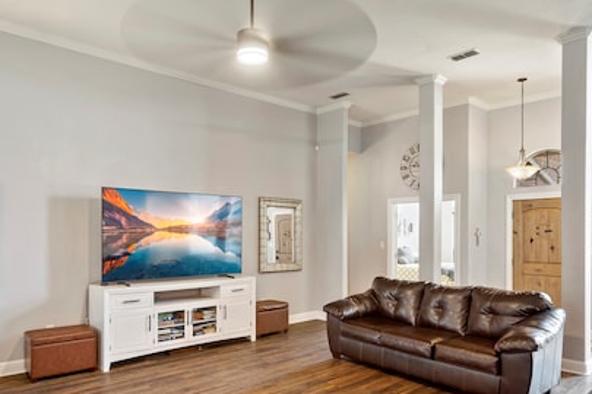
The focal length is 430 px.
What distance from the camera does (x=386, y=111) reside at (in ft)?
24.7

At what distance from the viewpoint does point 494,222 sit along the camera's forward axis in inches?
275

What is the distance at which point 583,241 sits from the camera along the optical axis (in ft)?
14.3

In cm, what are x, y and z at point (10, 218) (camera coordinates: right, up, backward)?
(-284, -22, -424)

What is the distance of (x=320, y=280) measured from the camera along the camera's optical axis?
6939 mm

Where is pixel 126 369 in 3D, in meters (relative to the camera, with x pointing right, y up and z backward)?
(-1.77, -1.81, -4.27)

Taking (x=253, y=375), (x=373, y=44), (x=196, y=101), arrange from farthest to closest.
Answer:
1. (x=196, y=101)
2. (x=373, y=44)
3. (x=253, y=375)

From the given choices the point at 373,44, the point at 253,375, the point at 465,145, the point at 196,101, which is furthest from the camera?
the point at 465,145

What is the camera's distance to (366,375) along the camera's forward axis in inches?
162

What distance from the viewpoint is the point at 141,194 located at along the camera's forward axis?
4984mm

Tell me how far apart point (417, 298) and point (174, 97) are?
3.88 meters

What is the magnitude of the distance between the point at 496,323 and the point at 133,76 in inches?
190

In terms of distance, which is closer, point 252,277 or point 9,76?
point 9,76

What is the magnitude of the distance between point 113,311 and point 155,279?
76 centimetres

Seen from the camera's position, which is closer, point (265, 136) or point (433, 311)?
point (433, 311)

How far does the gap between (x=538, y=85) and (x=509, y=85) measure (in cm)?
41

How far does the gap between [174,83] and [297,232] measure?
2.83 metres

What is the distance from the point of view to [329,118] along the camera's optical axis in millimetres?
7181

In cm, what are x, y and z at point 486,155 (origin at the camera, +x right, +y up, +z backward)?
(313, 66, -719)

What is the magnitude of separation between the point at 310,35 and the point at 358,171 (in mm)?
4009

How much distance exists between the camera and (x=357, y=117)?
7893mm

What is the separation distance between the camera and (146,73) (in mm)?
5385

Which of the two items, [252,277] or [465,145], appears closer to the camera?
[252,277]
